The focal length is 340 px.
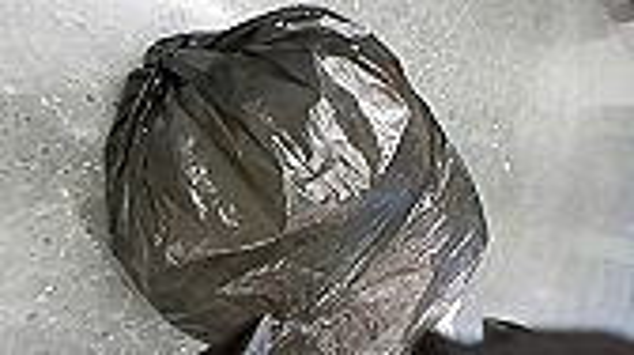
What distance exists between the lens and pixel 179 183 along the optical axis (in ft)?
0.663

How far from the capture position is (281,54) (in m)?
0.214

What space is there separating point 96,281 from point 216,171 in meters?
0.211

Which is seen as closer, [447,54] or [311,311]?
[311,311]

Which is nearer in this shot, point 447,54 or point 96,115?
point 96,115

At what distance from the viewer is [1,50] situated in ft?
0.855

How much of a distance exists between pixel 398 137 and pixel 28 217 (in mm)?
302

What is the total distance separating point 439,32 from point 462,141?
0.690ft

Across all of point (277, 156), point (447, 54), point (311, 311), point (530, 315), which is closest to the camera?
point (277, 156)

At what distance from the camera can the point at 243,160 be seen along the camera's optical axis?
0.650 ft

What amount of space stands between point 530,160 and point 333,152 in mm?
848

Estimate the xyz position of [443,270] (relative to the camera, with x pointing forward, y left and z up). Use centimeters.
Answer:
(32.5, -12.0, -8.8)

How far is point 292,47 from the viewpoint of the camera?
0.217 meters

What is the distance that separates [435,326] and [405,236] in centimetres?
13.4

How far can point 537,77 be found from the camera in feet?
2.737

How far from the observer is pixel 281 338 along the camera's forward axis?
279mm

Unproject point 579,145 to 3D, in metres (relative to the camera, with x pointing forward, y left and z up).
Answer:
(1.077, -0.826, 0.102)

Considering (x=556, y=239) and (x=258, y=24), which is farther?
(x=556, y=239)

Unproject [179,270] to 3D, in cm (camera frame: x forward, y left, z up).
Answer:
(21.8, 8.7, -5.9)

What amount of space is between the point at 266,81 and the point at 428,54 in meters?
0.444

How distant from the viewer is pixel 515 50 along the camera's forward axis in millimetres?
745

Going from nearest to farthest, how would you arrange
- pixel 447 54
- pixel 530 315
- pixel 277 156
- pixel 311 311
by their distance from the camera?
pixel 277 156 → pixel 311 311 → pixel 447 54 → pixel 530 315

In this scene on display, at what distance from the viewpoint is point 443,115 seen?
0.616 metres
